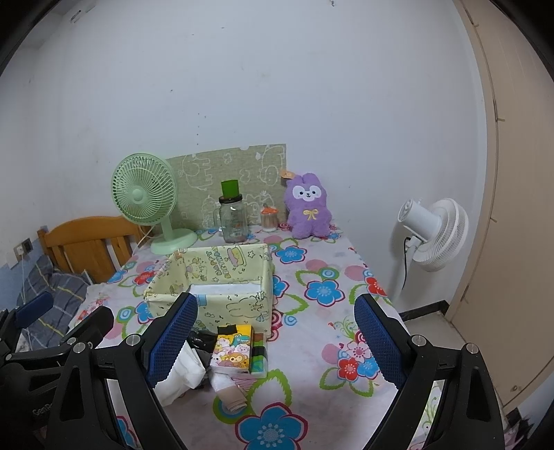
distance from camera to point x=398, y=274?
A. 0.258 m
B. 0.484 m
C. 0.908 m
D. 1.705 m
C.
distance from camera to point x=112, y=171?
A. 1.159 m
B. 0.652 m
B.
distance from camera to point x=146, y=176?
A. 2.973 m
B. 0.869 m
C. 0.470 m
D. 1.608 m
C.
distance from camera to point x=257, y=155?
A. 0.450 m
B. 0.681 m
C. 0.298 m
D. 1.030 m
B.
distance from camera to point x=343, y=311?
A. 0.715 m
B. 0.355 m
B.
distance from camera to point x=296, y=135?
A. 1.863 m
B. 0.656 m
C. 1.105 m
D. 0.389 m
B.
